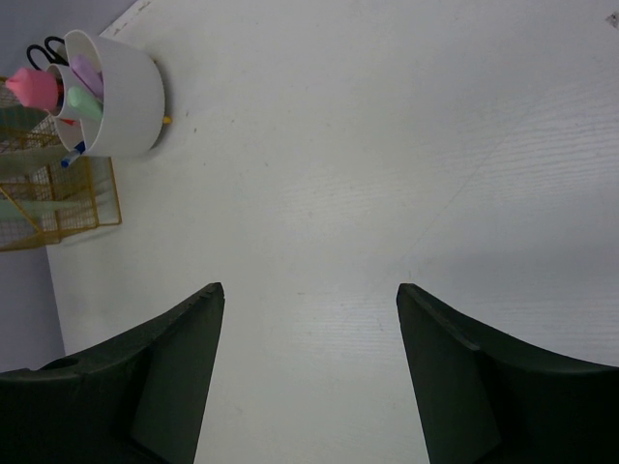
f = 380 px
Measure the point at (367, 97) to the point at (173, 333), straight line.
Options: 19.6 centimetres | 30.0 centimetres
30.0 centimetres
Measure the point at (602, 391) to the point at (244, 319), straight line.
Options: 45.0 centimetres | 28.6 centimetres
45.0 centimetres
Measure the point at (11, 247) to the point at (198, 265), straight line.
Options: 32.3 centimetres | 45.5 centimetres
45.5 centimetres
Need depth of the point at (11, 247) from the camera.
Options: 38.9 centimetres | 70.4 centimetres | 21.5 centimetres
70.4 centimetres
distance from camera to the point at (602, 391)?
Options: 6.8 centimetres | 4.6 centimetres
4.6 centimetres
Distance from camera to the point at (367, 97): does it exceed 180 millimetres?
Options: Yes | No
Yes
